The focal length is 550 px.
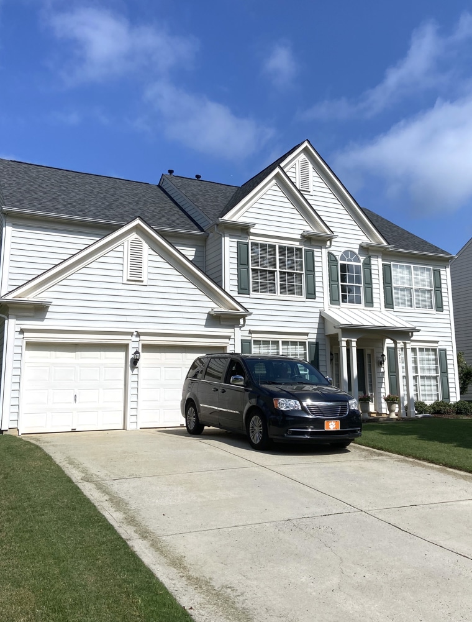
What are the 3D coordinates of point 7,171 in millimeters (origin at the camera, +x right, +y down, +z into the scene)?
(-7777, -4761, 18734)

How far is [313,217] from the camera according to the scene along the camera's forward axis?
19422 millimetres

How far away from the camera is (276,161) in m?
20.0

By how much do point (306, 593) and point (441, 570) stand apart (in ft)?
4.26

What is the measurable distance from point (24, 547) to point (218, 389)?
685 centimetres

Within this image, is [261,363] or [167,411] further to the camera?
[167,411]

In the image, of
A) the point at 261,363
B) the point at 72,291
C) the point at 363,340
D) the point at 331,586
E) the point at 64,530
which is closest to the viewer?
the point at 331,586

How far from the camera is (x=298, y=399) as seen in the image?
32.0ft

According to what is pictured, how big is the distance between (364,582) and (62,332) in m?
10.9

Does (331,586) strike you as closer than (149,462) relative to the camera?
Yes

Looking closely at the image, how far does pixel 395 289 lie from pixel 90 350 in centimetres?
1262

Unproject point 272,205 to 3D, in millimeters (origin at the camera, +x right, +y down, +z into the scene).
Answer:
(1278, -3630, 19016)

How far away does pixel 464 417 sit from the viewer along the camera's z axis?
19.3 meters

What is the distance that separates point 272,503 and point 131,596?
2875 millimetres

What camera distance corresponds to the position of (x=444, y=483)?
7.84 meters

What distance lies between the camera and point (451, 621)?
3.75 metres

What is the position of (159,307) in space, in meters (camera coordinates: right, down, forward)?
(-2.09, -0.10, 14.97)

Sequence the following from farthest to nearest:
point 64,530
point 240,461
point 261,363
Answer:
1. point 261,363
2. point 240,461
3. point 64,530

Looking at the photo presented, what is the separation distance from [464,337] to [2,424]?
2268 cm

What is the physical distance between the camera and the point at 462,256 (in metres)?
28.7

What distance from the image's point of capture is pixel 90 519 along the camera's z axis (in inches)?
226

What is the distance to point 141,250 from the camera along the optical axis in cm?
1485

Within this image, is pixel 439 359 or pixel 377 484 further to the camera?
pixel 439 359
